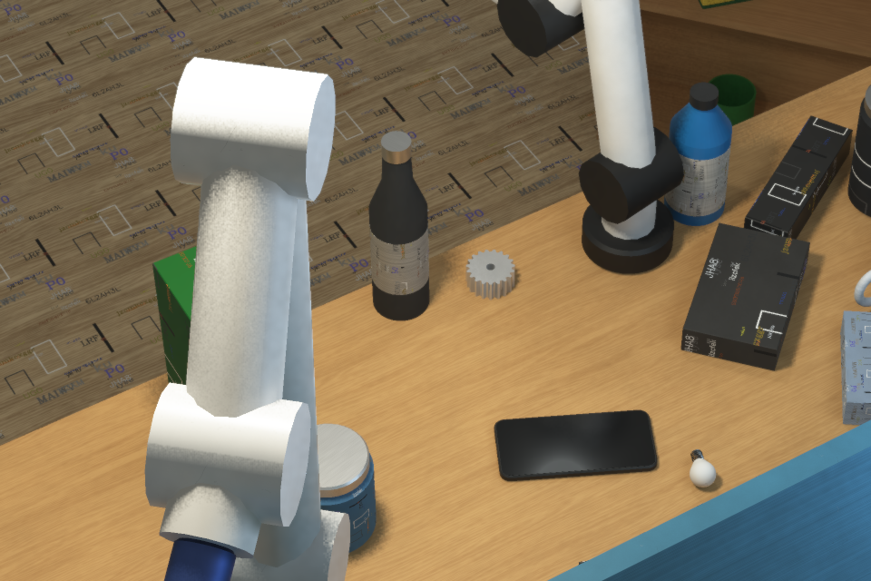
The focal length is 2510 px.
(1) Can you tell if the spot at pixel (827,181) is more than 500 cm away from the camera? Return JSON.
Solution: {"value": false}
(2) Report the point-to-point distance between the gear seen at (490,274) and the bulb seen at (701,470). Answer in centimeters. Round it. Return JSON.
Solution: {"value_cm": 34}
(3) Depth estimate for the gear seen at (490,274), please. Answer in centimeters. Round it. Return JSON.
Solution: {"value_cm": 265}
